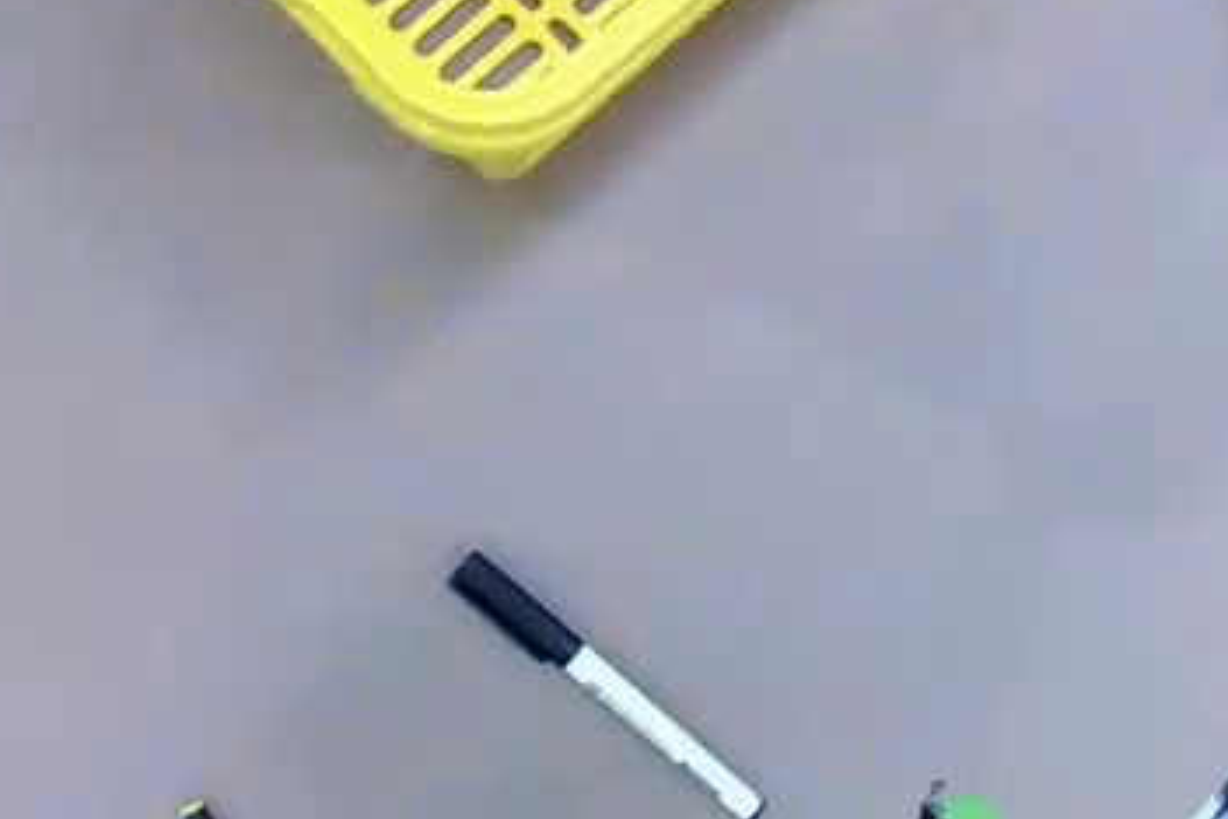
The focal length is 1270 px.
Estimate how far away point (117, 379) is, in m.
0.447
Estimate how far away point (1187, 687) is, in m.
0.433
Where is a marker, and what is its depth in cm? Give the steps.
Location: (477, 579)
Opposite edges: (459, 564), (758, 817)
Size in the image = √((758 − 459)² + (817 − 564)²) = 392 px
Actual size ≈ 14.0 cm
Depth = focal length × actual size ÷ size in the image = 1270 × 14.0 ÷ 392 = 45.4 cm
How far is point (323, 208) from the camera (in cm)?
44.7
